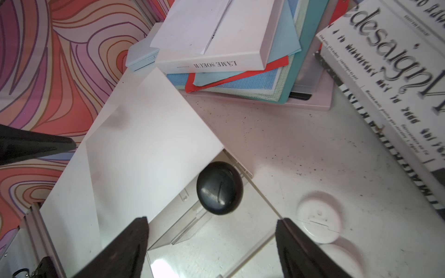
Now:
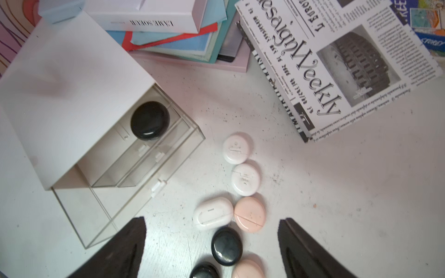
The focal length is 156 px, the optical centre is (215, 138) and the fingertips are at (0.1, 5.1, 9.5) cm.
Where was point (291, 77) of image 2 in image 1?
[423, 126]
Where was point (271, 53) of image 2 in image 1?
[379, 91]
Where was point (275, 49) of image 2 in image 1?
[387, 85]
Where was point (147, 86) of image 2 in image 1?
[216, 151]
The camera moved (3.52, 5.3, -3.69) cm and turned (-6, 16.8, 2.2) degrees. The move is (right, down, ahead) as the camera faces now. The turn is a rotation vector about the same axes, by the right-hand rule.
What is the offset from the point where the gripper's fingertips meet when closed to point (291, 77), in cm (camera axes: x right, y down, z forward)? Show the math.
In image 1: (423, 126)
Lens distortion: small
Corrected for the turn = (423, 126) rotated by (6, -16.8, -2.2) degrees = (331, 109)
Shift in x = 331 - 291 = 40 px
Pixels from centre = 331 - 215 = 116 px
Depth = (focal length * move right - pixels from centre * move ahead) / shift = (156 * 3.52 - 116 * (-3.69)) / 40 = (549.12 - (-428.04)) / 40 = 977.16 / 40 = 24.4 cm
Right of the camera ~ 12.0 cm
Down from the camera ~ -9.0 cm
Offset = (right, down, depth) - fingertips = (12.0, -9.0, 24.4) - (0.1, 5.1, 9.5) = (11.9, -14.1, 14.9) cm
If I closed now, would that point be between the fingertips? no
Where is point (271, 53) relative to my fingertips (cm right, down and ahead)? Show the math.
In image 1: (379, 91)
Lens distortion: small
Corrected for the turn = (379, 91) rotated by (6, -16.8, -2.2) degrees = (306, 80)
Shift in x = 306 - 271 = 35 px
Pixels from centre = 306 - 215 = 91 px
Depth = (focal length * move right - pixels from centre * move ahead) / shift = (156 * 3.52 - 91 * (-3.69)) / 35 = (549.12 - (-335.79)) / 35 = 884.91 / 35 = 25.3 cm
Right of the camera ~ 9.2 cm
Down from the camera ~ -12.8 cm
Offset = (right, down, depth) - fingertips = (9.2, -12.8, 25.3) - (0.1, 5.1, 9.5) = (9.1, -17.9, 15.8) cm
If I closed now, would that point be between the fingertips? no
